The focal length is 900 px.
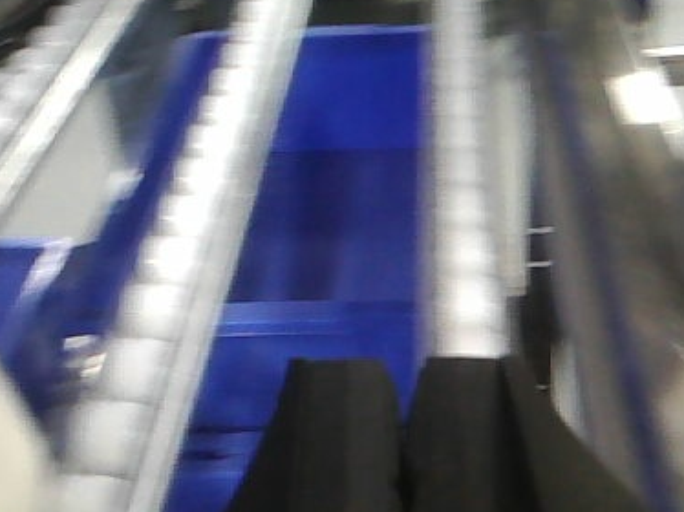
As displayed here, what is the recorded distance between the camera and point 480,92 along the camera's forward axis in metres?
0.556

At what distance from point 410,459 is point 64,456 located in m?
0.303

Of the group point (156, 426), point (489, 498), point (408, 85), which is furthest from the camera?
point (408, 85)

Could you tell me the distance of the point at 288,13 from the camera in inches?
25.41

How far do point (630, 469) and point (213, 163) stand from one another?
11.08 inches

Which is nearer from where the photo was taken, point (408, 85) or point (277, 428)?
point (277, 428)

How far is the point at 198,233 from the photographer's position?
0.485 meters

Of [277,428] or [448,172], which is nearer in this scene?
[277,428]

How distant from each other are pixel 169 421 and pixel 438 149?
0.690ft

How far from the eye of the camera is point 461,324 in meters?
0.412

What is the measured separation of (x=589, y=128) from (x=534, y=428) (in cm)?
49.1

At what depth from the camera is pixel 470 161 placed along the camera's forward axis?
499 mm

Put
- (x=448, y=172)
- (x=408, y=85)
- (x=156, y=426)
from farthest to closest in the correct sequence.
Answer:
(x=408, y=85)
(x=448, y=172)
(x=156, y=426)

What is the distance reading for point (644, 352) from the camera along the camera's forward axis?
1.370 feet

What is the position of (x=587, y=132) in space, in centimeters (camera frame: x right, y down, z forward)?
(15.4, -7.7, 55.5)

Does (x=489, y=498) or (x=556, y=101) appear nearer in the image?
(x=489, y=498)

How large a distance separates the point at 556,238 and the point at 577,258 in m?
0.018

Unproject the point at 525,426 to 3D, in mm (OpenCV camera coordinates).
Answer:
(20, 18, 98)

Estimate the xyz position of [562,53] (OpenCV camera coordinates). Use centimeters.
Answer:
(15.8, -14.5, 63.3)

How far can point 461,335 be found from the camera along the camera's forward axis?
0.406 metres

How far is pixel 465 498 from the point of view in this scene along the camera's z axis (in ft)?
0.305

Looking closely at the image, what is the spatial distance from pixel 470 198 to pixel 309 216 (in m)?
0.613

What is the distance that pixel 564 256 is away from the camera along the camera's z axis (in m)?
0.495
